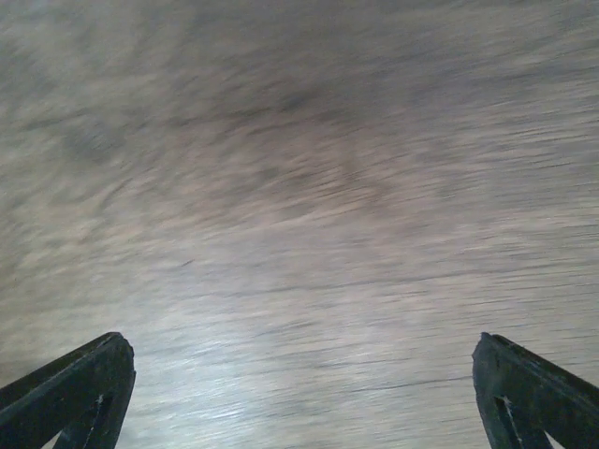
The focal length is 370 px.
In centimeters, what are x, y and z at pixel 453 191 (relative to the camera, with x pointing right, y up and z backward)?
(5.3, 1.1, -12.3)

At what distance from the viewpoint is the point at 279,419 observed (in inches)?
5.70

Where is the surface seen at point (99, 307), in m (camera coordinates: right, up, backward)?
(-0.072, -0.030, -0.132)

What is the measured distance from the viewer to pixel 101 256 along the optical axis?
127 millimetres

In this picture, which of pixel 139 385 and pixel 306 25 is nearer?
pixel 306 25

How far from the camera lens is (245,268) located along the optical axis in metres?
0.129

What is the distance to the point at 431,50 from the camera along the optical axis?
0.112 meters

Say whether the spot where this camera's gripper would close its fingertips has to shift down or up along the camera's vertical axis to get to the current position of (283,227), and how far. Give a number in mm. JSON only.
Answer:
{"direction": "up", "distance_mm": 33}

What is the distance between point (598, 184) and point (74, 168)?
0.578 feet

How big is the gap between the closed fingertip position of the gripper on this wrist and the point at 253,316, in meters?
0.042

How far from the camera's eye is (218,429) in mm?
146

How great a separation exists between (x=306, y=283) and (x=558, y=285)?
9.2 centimetres

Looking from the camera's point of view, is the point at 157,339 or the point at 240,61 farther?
the point at 157,339

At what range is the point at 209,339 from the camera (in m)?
0.136

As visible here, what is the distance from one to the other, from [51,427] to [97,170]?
80mm

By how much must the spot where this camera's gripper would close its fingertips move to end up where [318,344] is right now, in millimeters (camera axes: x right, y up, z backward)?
(6, -11, -42)

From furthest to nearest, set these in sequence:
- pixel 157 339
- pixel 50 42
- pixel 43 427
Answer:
pixel 157 339 > pixel 50 42 > pixel 43 427

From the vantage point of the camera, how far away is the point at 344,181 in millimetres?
122

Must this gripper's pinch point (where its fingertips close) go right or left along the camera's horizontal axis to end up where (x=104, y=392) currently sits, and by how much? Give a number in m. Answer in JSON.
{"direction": "left", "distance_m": 0.045}

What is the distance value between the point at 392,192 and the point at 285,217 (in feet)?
0.121

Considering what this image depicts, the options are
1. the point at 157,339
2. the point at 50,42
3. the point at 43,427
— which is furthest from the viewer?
the point at 157,339

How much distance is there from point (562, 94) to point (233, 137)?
0.106 m

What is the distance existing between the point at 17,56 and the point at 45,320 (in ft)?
0.294

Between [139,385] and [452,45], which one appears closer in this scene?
[452,45]

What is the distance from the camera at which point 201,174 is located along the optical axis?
12.0 centimetres

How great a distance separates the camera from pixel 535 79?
114mm

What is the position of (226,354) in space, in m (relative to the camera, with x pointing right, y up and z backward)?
(-0.027, -0.049, -0.137)
